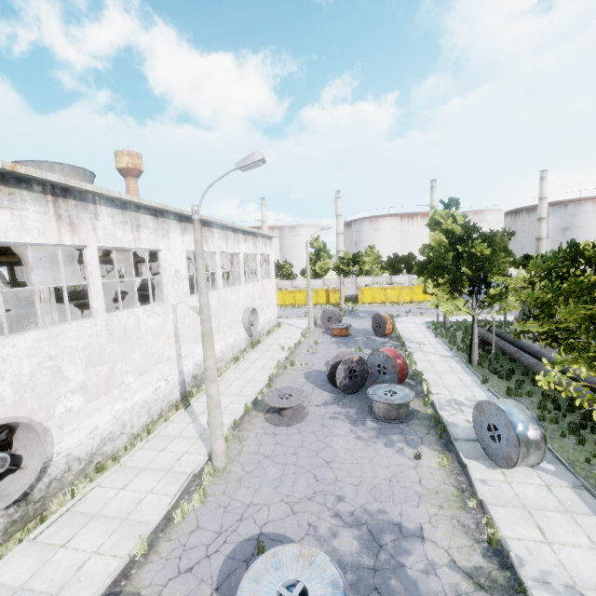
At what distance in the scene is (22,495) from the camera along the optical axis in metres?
8.42

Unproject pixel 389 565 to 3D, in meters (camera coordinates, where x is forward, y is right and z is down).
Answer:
(6.83, 2.10, 6.13)

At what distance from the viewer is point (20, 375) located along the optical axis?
8461mm

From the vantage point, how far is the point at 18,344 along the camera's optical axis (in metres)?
8.42

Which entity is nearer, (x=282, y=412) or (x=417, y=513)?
(x=417, y=513)

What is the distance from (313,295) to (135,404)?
35758 mm

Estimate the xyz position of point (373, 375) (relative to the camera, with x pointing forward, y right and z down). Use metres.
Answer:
(16.41, 4.18, 4.28)

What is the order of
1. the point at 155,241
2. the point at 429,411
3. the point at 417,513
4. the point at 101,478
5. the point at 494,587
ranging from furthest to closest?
1. the point at 155,241
2. the point at 429,411
3. the point at 101,478
4. the point at 417,513
5. the point at 494,587

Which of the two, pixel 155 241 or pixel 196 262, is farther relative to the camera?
pixel 155 241

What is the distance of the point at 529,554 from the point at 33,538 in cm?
1255

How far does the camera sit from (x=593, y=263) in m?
7.64

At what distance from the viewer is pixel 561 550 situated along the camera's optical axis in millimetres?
6945

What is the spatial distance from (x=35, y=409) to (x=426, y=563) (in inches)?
443

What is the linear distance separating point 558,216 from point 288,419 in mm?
92493

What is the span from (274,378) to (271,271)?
16.1m

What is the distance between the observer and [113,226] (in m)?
11.8

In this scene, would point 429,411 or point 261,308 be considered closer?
point 429,411

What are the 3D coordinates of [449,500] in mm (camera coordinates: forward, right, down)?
(8531, 4332, 5799)

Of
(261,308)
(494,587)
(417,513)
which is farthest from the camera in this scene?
(261,308)

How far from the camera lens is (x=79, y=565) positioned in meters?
7.24

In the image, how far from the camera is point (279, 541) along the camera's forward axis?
24.8 ft

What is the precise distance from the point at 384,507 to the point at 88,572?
7.53 meters

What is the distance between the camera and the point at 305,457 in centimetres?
1075
